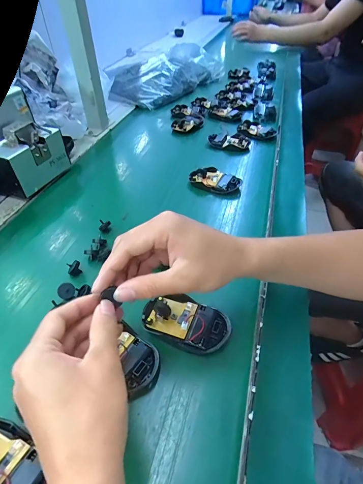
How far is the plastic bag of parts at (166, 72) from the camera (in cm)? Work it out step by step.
Edges: (109, 95), (223, 64)
Real span ≈ 37.1 cm
Span in pixels = sqrt((223 - 109)^2 + (95 - 64)^2) = 118 px
Focal length ≈ 290 px
Distance from the camera = focal length * real span / span in pixels = 290 * 37.1 / 118 = 91.2 cm
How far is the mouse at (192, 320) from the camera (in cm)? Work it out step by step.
Edges: (145, 305), (226, 342)
Real span ≈ 9.9 cm
Span in pixels = sqrt((226 - 145)^2 + (342 - 305)^2) = 89 px
Distance from the camera = focal length * real span / span in pixels = 290 * 9.9 / 89 = 32.3 cm
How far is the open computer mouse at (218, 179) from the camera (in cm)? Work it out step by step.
Edges: (191, 172), (239, 190)
Real span ≈ 9.2 cm
Span in pixels = sqrt((239 - 191)^2 + (190 - 172)^2) = 51 px
Distance from the camera = focal length * real span / span in pixels = 290 * 9.2 / 51 = 52.3 cm
